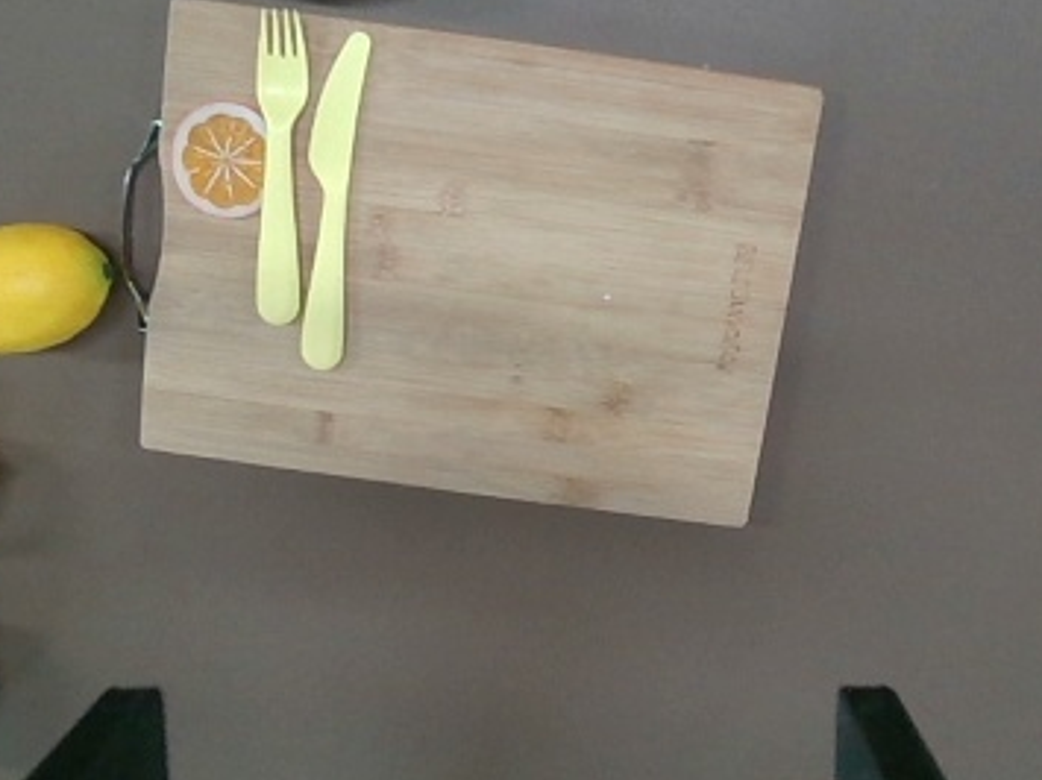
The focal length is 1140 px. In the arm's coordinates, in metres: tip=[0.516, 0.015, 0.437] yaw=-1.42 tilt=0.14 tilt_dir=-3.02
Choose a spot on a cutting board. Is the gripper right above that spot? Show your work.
Cutting board: at (576, 224)
Spot straight below the gripper: (558, 216)
Gap right in the picture: about 0.010 m
Gap up in the picture: about -0.003 m
Picture right, in the arm's axes = (cos(yaw), sin(yaw)) = (cos(-1.42), sin(-1.42)) = (0.150, -0.989)
Picture up, in the arm's axes = (-sin(yaw), cos(yaw)) = (0.989, 0.150)
Move = gap right * picture right + gap up * picture up = 0.010 * (0.150, -0.989) + (-0.003) * (0.989, 0.150) = (-0.001, -0.010) m
Target = tip + move = (0.516, 0.015) + (-0.001, -0.010) = (0.515, 0.005) m
Distance to move = sqrt((-0.001)^2 + (-0.010)^2) = 0.010 m
Lined up (within 0.02 m)? 0.010 < 0.02, so yes
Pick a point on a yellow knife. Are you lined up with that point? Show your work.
Yellow knife: at (336, 124)
Spot straight below the gripper: (558, 216)
Gap right in the picture: about -0.111 m
Gap up in the picture: about 0.050 m
Picture right, in the arm's axes = (cos(yaw), sin(yaw)) = (cos(-1.42), sin(-1.42)) = (0.150, -0.989)
Picture up, in the arm's axes = (-sin(yaw), cos(yaw)) = (0.989, 0.150)
Move = gap right * picture right + gap up * picture up = -0.111 * (0.150, -0.989) + 0.050 * (0.989, 0.150) = (0.033, 0.117) m
Target = tip + move = (0.516, 0.015) + (0.033, 0.117) = (0.549, 0.132) m
Distance to move = sqrt(0.033^2 + 0.117^2) = 0.122 m
Lined up (within 0.02 m)? 0.122 >= 0.02, so no
